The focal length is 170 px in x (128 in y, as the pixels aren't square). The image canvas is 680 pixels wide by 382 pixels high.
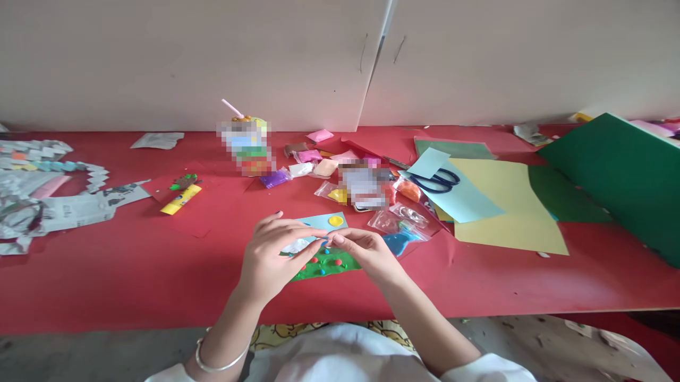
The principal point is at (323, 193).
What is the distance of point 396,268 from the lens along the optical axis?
8.68 inches

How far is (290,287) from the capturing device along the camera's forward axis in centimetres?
29.9

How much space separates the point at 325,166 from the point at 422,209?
26.6 centimetres

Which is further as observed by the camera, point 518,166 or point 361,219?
point 518,166

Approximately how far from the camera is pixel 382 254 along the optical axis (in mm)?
223

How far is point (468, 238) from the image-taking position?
349 mm

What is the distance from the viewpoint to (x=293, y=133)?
529 millimetres

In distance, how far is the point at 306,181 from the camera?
439 millimetres

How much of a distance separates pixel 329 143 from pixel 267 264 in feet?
1.497

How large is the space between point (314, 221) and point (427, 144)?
1.449ft

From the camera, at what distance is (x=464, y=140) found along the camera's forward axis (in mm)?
524

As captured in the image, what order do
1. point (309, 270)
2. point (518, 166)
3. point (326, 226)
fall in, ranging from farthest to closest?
point (518, 166) → point (326, 226) → point (309, 270)

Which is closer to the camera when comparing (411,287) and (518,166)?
(411,287)

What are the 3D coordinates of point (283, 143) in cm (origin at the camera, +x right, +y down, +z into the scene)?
(-12.0, -19.9, 51.5)

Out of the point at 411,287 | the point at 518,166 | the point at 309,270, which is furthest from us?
the point at 518,166

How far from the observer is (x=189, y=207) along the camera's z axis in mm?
398

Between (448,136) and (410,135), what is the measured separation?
11.2cm

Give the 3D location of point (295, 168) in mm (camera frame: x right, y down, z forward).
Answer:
(-73, -84, 446)

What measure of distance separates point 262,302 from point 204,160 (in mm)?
493

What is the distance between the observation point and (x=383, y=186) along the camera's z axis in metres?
0.393

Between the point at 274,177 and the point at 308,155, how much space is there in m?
0.121

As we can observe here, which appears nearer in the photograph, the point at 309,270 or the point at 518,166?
the point at 309,270

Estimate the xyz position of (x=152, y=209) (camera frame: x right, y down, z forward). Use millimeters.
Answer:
(-395, 50, 396)
